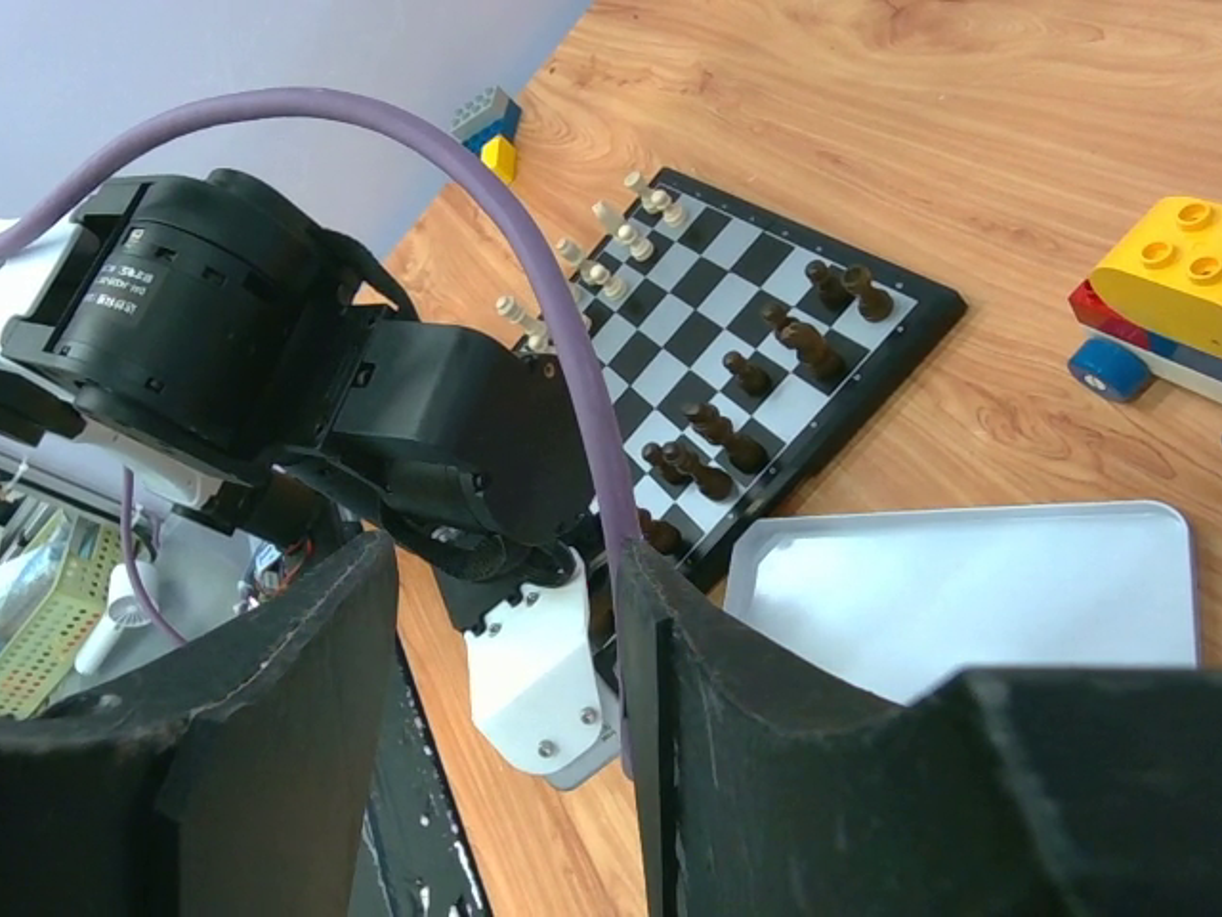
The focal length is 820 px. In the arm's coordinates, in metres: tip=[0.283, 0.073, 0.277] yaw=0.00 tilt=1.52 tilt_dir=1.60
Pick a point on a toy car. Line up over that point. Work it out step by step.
Toy car: at (1217, 316)
Spot straight below the gripper: (951, 816)
Offset right in the picture: about 0.141 m
Offset up in the picture: about 0.116 m
Picture right, in the arm's axes = (cos(yaw), sin(yaw)) = (cos(0.00), sin(0.00)) = (1.000, 0.000)
Picture up, in the arm's axes = (-sin(yaw), cos(yaw)) = (0.000, 1.000)
Move = offset right * picture right + offset up * picture up = 0.141 * (1.000, 0.000) + 0.116 * (0.000, 1.000) = (0.141, 0.116) m
Target = tip + move = (0.283, 0.073) + (0.141, 0.116) = (0.424, 0.189) m
Length of the move = sqrt(0.141^2 + 0.116^2) = 0.183 m
Lined up before moving (within 0.02 m)? 0.183 >= 0.02, so no
